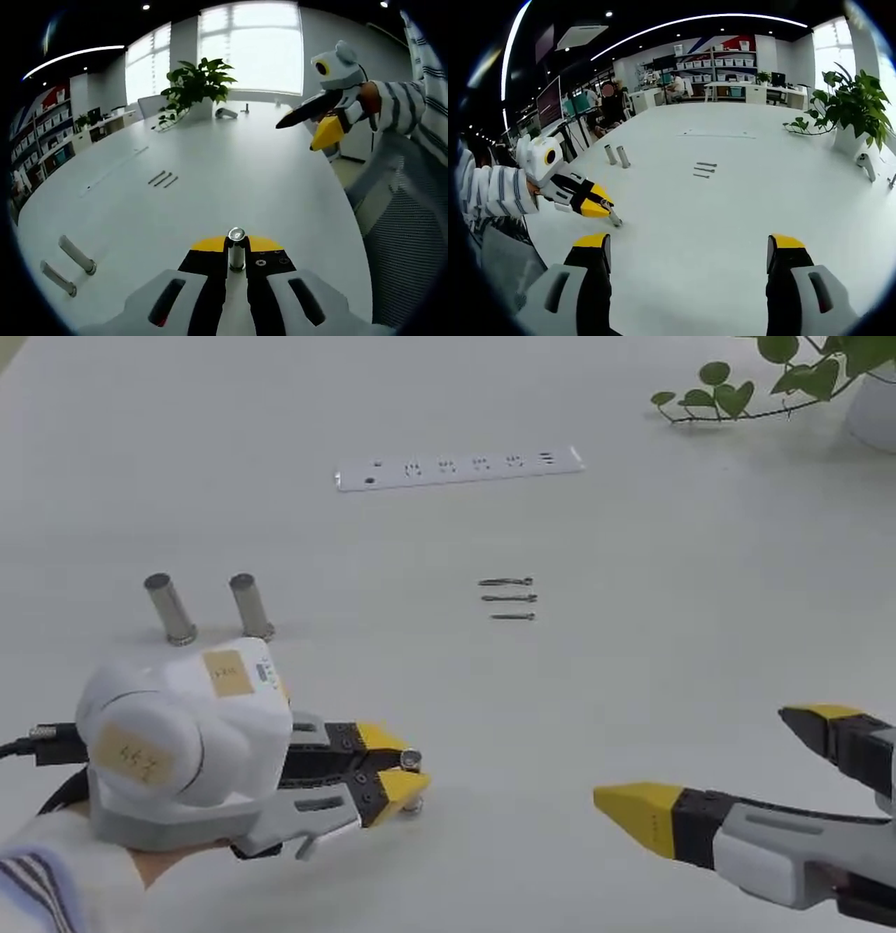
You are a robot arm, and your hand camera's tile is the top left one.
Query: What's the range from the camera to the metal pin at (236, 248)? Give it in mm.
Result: Looks like 110 mm.
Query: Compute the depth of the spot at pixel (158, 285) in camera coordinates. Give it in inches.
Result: 1.8 in or so.
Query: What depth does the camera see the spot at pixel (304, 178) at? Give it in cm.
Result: Maybe 28.8 cm.
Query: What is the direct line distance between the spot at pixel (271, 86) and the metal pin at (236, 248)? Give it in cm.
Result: That's roughly 244.8 cm.
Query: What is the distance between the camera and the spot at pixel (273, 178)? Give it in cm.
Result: Around 28.9 cm.
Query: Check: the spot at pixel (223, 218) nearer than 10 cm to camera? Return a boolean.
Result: false
